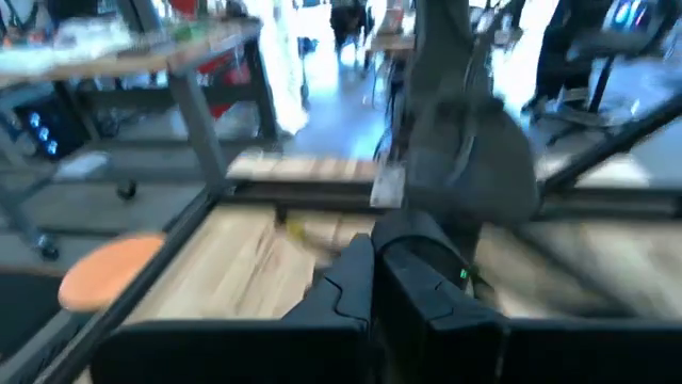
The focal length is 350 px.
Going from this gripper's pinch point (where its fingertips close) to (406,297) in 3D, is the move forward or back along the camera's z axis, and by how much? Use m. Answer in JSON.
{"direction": "back", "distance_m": 0.040}

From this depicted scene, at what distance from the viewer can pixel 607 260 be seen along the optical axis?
43.3cm

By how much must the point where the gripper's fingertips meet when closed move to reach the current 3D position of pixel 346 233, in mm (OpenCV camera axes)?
(-5, 39, 420)

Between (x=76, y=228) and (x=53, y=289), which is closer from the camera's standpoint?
(x=53, y=289)

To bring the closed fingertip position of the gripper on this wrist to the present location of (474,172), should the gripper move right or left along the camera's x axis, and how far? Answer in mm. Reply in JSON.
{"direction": "right", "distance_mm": 52}

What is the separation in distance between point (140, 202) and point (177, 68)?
1439 mm

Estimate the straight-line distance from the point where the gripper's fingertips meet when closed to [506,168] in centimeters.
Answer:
9.0

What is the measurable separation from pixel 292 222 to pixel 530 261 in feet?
1.143

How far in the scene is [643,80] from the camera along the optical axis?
2.853 m

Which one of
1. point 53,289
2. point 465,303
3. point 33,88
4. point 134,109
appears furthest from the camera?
point 33,88

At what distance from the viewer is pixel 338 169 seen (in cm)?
68.0

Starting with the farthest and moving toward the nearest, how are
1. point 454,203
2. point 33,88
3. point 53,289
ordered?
point 33,88 > point 53,289 > point 454,203

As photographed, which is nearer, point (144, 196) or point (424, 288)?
point (424, 288)

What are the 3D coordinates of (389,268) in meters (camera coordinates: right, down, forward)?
(0.011, 0.017, 0.081)

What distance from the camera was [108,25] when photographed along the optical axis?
48.40 inches

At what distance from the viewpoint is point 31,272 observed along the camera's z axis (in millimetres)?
1717

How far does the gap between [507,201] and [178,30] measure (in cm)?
137.7

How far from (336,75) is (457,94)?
13.172ft

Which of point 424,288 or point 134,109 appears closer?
point 424,288

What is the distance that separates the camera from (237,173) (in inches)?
27.42

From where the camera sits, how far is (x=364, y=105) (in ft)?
10.106

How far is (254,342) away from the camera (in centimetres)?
3.4

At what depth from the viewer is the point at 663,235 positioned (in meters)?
0.458

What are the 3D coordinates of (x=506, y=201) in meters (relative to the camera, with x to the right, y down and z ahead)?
(0.075, 0.003, 0.157)

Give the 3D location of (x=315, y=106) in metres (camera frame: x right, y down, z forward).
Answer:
(-0.253, -0.818, 3.185)

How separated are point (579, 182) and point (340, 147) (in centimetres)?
194.2

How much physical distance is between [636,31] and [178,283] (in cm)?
279.9
